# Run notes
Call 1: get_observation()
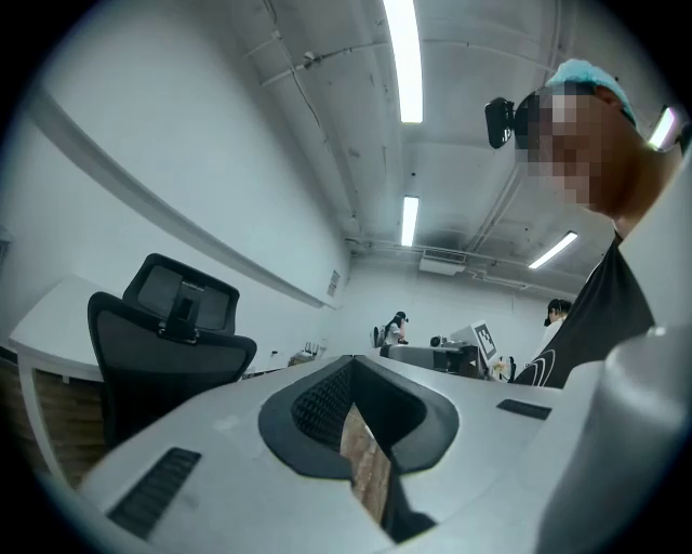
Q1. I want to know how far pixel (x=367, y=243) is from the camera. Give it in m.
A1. 3.55m.

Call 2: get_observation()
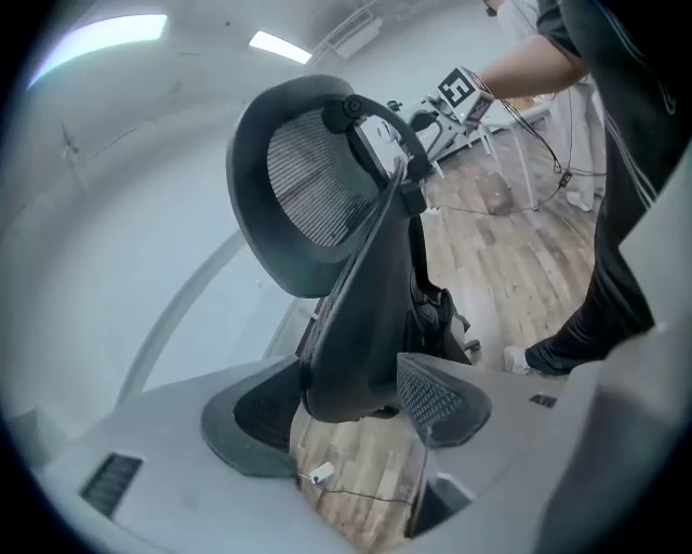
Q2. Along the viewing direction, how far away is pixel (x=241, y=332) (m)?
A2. 1.42m.

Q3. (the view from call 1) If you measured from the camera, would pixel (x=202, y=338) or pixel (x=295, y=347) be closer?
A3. Pixel (x=202, y=338).

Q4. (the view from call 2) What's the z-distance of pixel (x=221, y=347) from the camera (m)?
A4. 1.24m.

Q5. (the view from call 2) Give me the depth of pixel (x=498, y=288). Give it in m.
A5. 0.81m.

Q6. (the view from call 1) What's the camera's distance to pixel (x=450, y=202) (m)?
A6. 2.30m.

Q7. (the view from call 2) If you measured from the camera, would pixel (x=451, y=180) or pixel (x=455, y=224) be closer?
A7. Pixel (x=455, y=224).

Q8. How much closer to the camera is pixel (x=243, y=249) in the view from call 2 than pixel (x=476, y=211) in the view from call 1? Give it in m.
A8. 0.59m.

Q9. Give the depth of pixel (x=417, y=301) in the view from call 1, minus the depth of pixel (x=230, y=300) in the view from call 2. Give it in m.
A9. 2.09m.

